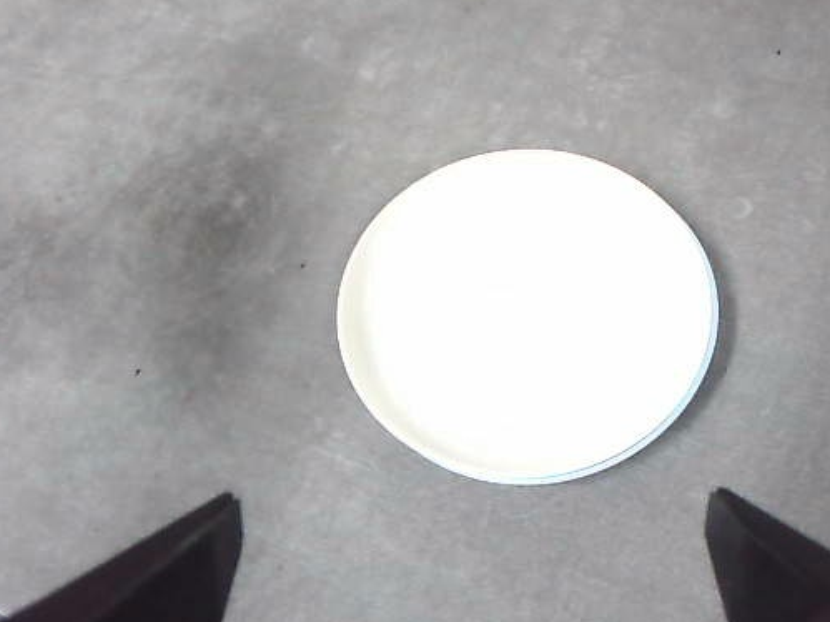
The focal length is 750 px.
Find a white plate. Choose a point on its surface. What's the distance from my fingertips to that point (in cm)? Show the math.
Where the fingertips would meet: at (480, 515), depth ≈ 12.3 cm
White plate: at (528, 313), depth ≈ 43.7 cm
Forward = object depth − fingertip depth = 43.7 − 12.3 = 31.4 cm
Right of the fingertips ≈ 3.1 cm
Down from the fingertips ≈ -4.2 cm
Total distance = √(forward² + right² + down²) = √(31.4² + 3.1² + (-4.2)²) = 31.8 cm
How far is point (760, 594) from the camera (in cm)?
10.2
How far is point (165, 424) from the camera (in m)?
0.451
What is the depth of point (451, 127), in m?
0.520
